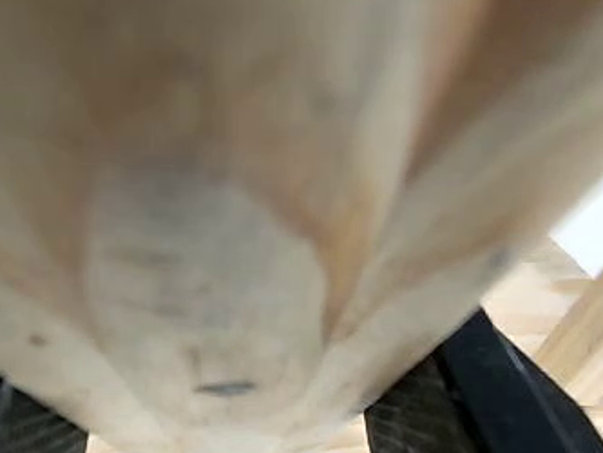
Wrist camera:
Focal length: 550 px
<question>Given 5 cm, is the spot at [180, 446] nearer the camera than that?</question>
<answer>No.</answer>
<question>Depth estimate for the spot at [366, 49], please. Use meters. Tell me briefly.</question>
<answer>The distance between the lens and the spot at [366, 49] is 0.043 m.</answer>
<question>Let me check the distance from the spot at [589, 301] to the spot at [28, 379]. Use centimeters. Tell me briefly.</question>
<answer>The spot at [28, 379] lies at a distance from the spot at [589, 301] of about 20.2 cm.</answer>
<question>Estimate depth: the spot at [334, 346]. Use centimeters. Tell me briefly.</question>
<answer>Relative to the camera, the spot at [334, 346] sits at a depth of 6.3 cm.</answer>
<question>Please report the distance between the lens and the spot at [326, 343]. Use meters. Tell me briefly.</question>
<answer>The spot at [326, 343] has a depth from the camera of 0.063 m.</answer>
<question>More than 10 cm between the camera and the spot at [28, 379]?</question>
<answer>No.</answer>
